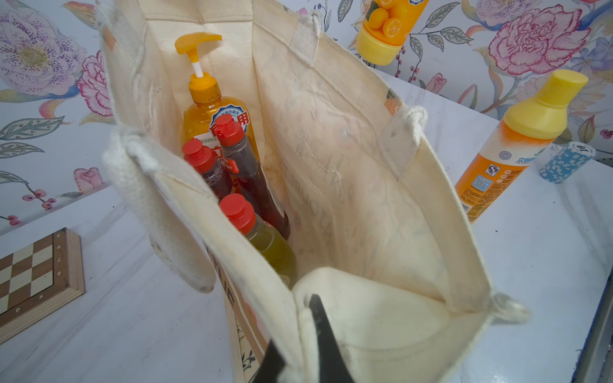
Between the spot at pixel (212, 162) and the spot at pixel (340, 131), the nearer to the camera turns out to be the spot at pixel (340, 131).
Between the spot at pixel (200, 80) and the spot at pixel (161, 339), the nearer to the camera turns out to be the spot at pixel (200, 80).
Between the spot at pixel (56, 370) and the spot at pixel (364, 119), the nearer to the camera turns out to be the spot at pixel (364, 119).
From the viewpoint of this photo, the spot at pixel (339, 339) is 10 cm away.
The Euclidean distance from the spot at pixel (200, 80) to the spot at pixel (364, 119) measures 20 cm.
